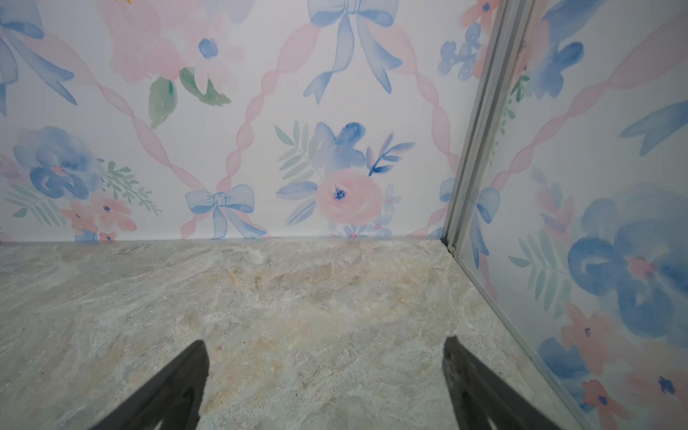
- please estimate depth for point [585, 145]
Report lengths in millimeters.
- about 281 mm
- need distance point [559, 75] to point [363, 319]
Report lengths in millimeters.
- about 402 mm
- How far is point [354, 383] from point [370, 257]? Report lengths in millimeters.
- about 228 mm
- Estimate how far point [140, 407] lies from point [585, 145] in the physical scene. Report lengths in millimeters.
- about 429 mm
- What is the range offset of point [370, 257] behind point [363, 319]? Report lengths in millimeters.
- about 121 mm
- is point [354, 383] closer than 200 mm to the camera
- no
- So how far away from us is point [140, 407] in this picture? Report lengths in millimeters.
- about 60 mm
